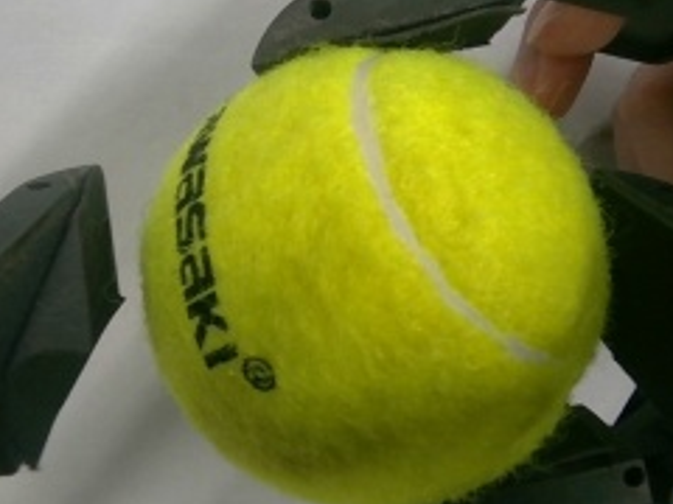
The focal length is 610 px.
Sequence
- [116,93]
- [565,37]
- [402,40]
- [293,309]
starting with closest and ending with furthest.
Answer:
[293,309], [402,40], [565,37], [116,93]

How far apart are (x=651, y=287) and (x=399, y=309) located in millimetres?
41

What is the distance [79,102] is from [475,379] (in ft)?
0.394

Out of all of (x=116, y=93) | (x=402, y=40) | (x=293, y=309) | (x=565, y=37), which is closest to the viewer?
(x=293, y=309)

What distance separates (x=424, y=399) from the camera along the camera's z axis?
0.067 meters

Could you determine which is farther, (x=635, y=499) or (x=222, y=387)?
(x=635, y=499)

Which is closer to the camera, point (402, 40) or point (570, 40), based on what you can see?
point (402, 40)

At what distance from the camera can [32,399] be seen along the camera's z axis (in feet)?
0.238

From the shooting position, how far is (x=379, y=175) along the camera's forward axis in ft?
0.216

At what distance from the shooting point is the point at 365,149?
0.218ft

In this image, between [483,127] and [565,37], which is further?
[565,37]

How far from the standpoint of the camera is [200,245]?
0.072 meters

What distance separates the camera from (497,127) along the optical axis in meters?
0.071

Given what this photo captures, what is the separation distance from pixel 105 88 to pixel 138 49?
0.043 ft

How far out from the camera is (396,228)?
0.214 ft

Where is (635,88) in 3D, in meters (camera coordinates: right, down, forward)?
(0.071, -0.039, 0.146)

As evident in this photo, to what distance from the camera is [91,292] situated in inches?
3.32

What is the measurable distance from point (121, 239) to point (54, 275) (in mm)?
71

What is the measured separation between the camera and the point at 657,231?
0.083 meters

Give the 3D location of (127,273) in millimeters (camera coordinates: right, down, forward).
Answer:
(-52, 5, 149)

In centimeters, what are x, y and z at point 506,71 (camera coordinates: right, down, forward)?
(5.1, -5.4, 18.3)

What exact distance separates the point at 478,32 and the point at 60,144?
0.101 meters

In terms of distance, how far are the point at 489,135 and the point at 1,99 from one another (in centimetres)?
12.0
